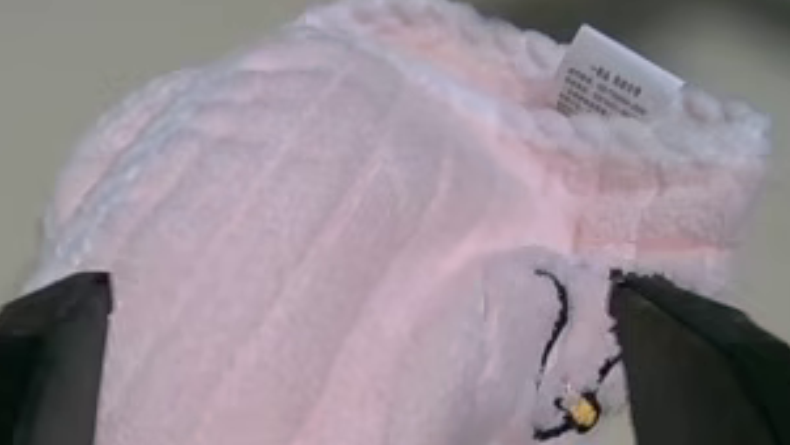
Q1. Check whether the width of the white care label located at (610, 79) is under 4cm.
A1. Yes

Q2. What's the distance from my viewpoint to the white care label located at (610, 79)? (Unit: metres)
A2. 0.22m

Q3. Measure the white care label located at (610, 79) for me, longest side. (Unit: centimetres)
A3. 2cm

